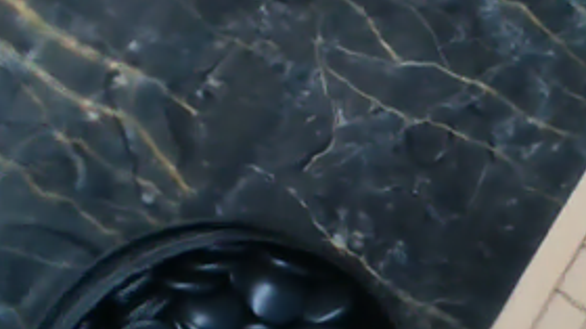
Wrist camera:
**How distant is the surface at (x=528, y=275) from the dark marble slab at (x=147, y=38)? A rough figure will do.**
Close to 19 centimeters.

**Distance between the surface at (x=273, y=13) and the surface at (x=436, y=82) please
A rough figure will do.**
Somewhere around 7 centimeters.

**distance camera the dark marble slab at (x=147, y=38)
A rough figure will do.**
I'd estimate 34 centimeters.

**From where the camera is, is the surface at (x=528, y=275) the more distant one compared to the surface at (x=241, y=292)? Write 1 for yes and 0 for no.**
1

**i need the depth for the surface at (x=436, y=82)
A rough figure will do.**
I'd estimate 38 centimeters.

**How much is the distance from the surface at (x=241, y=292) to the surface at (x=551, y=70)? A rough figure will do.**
Best guess: 17 centimeters.

